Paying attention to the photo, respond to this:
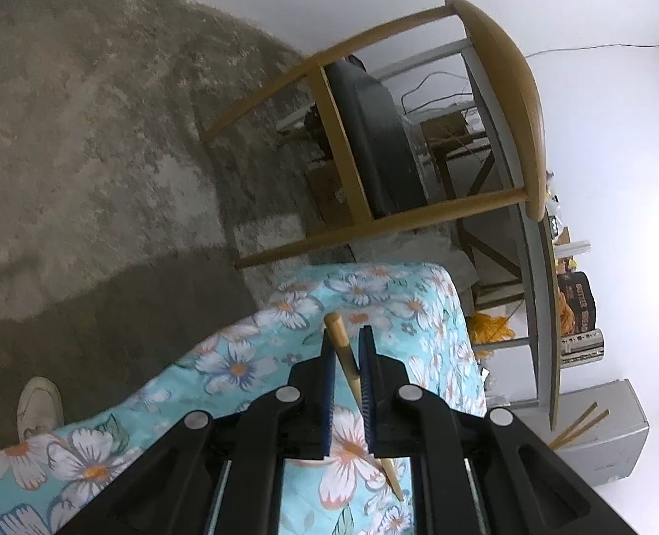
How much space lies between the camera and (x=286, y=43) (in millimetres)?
1094

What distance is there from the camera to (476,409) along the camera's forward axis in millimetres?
467

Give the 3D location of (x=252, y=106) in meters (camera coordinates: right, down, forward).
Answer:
(-0.178, -0.363, 0.576)

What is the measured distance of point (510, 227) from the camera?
143.4 cm

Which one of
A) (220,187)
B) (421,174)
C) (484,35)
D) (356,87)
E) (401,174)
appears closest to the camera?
(484,35)

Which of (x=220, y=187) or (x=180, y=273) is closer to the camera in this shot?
(x=180, y=273)

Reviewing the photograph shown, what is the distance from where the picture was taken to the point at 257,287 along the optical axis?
2.569ft

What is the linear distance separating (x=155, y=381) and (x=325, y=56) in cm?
57.5

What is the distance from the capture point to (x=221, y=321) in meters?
0.667

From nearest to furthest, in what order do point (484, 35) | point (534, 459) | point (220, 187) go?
point (534, 459)
point (484, 35)
point (220, 187)

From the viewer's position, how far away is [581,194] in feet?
4.543

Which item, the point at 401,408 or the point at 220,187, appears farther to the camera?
the point at 220,187

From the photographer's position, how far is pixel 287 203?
0.942 meters

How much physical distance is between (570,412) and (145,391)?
244.2cm

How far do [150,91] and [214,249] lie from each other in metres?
0.463

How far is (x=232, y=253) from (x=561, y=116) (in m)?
2.170

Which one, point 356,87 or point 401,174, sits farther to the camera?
point 401,174

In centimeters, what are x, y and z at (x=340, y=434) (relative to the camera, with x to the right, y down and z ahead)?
(0.6, 10.5, 16.3)

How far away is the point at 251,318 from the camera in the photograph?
0.286 meters

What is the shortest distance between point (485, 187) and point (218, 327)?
1532 millimetres

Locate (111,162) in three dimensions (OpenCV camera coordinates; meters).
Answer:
(-0.472, -0.225, 0.473)

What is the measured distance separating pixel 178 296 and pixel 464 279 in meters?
1.154

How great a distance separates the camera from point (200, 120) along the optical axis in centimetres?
68.5
